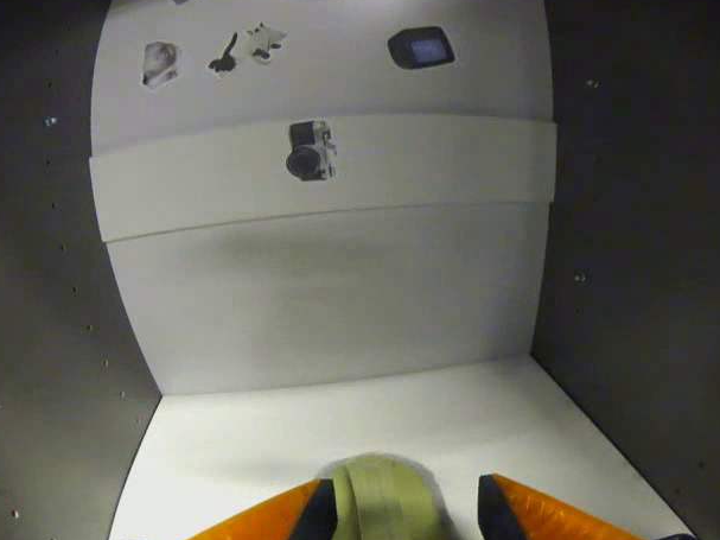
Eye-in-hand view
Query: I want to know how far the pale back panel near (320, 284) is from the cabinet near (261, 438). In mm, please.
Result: The distance is about 140 millimetres.
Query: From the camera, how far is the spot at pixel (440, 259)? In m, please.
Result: Roughly 0.283 metres.
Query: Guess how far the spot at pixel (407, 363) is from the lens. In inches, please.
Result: Roughly 12.5 inches from the viewpoint.
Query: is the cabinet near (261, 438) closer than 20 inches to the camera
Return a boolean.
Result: true
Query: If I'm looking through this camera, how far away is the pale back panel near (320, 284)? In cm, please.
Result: That's 28.0 centimetres.
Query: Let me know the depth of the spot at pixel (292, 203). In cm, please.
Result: Roughly 25.6 centimetres.
